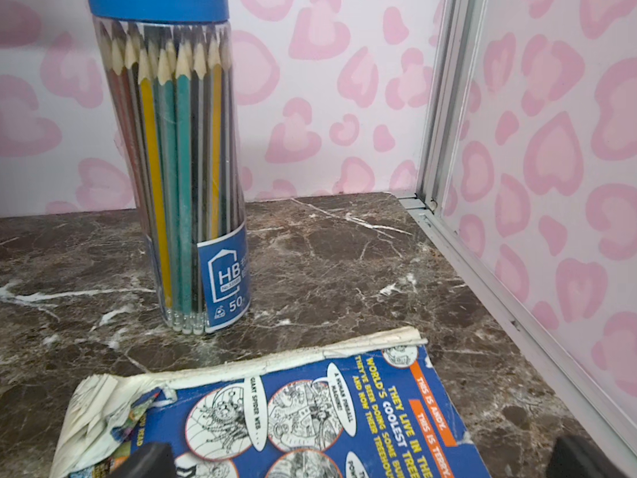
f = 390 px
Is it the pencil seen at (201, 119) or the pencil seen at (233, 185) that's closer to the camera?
The pencil seen at (201, 119).
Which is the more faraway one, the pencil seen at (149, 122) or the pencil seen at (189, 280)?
The pencil seen at (189, 280).
